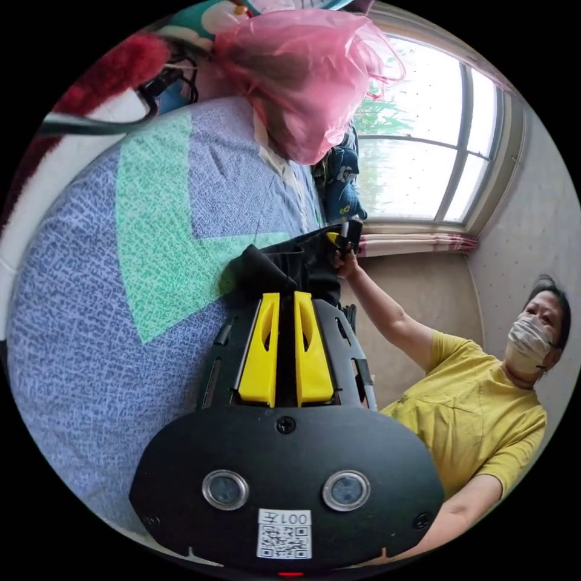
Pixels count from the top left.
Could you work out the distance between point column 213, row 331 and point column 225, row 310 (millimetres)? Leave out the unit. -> 39
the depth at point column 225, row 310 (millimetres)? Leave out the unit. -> 243
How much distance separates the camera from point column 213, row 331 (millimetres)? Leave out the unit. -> 216
